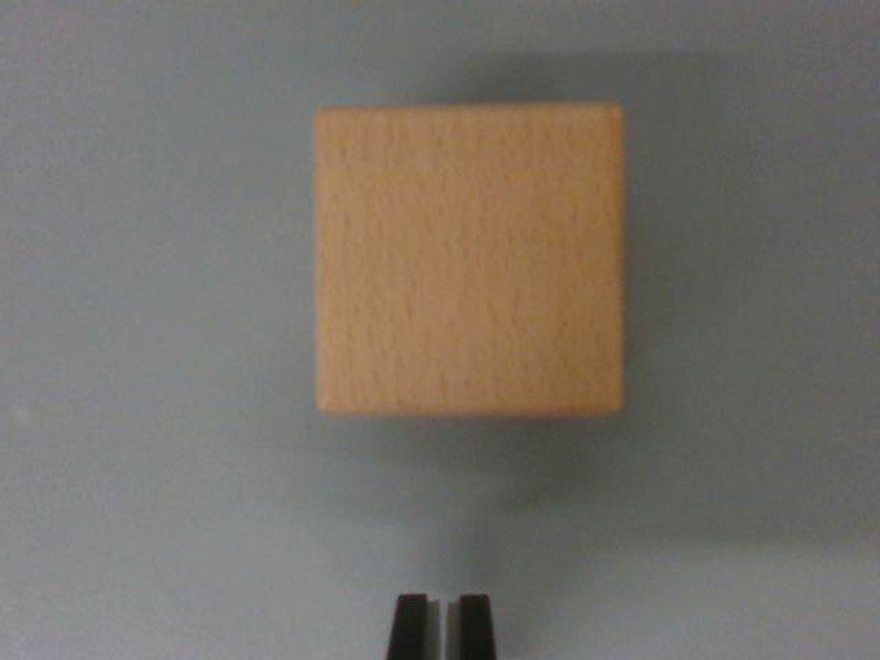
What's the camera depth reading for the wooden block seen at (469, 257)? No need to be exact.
The wooden block seen at (469, 257) sits about 119 millimetres away.

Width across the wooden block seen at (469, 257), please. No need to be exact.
About 43 millimetres across.

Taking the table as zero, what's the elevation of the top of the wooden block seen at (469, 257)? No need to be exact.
It reaches 44 millimetres.

